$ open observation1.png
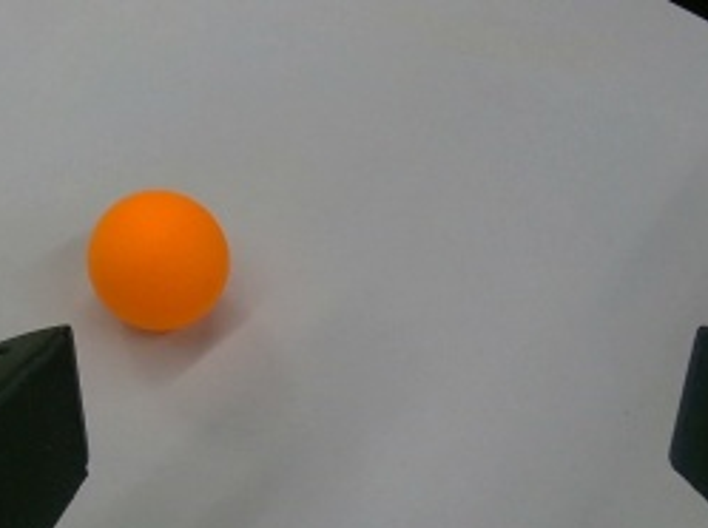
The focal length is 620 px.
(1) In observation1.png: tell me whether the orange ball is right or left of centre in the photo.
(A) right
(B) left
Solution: B
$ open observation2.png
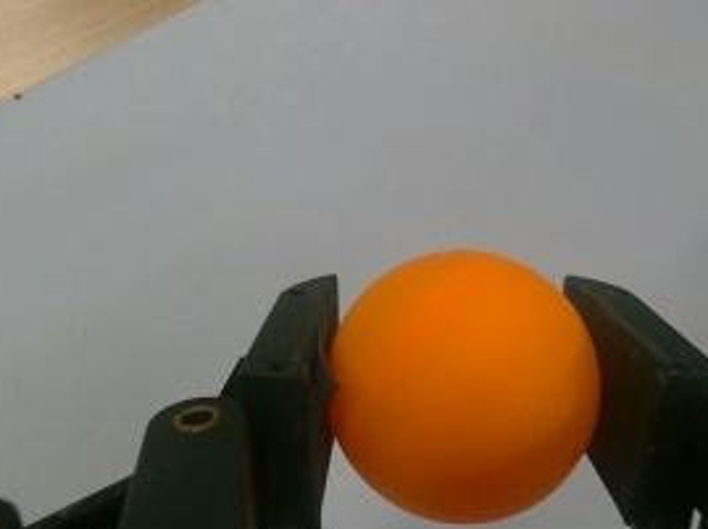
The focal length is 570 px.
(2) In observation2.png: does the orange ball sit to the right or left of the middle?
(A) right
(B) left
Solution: A
